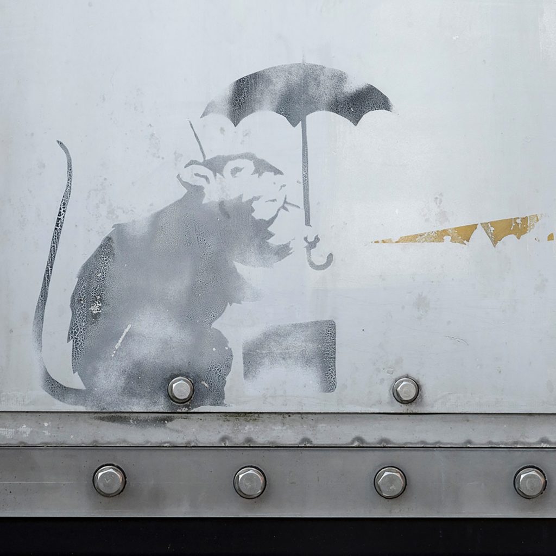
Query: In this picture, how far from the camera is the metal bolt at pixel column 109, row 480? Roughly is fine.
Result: 78 cm
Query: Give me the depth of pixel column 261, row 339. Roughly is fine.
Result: 79 cm
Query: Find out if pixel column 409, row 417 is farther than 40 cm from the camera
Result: yes
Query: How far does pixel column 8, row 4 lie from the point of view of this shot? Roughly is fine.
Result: 79 cm
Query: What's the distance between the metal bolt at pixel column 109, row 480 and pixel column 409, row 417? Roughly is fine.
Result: 27 cm
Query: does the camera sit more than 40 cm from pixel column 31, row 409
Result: yes
